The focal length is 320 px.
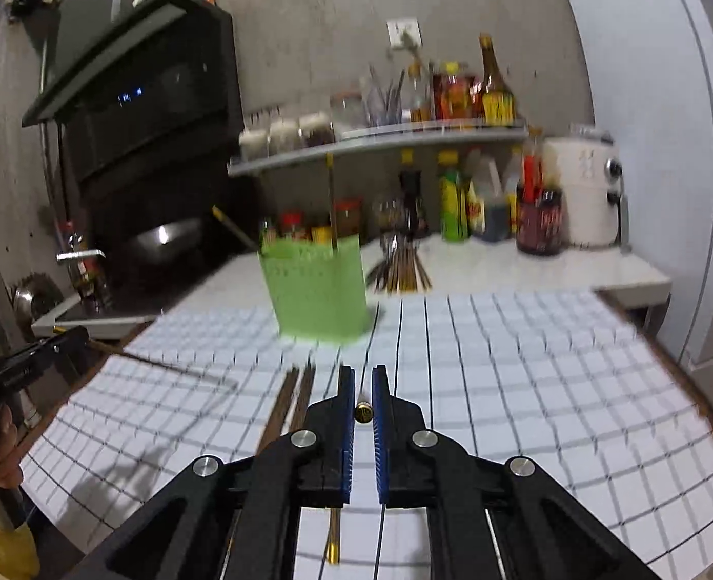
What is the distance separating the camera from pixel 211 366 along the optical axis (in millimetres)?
428

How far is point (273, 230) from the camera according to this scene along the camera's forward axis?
0.919 m

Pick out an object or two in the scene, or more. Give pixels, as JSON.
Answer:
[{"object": "gold-tipped chopstick", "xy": [363, 411]}]

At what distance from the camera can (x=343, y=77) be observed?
0.749 m

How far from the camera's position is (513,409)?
0.278m

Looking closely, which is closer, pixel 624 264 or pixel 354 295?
pixel 354 295

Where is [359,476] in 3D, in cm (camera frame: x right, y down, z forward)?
(0.2, 16.2, 24.1)

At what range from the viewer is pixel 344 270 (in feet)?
1.362

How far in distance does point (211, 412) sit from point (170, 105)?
964 millimetres

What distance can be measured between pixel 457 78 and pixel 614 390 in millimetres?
747

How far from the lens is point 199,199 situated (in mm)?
931

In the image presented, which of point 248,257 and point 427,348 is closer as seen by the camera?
point 427,348

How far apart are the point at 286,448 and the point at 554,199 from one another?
28.10 inches

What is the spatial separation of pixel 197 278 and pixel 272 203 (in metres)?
0.324

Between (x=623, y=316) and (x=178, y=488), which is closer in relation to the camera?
(x=178, y=488)

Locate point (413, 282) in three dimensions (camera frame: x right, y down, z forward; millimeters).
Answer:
(109, -14, 597)

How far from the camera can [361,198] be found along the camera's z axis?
2.875 feet

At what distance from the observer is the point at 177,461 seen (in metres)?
0.265
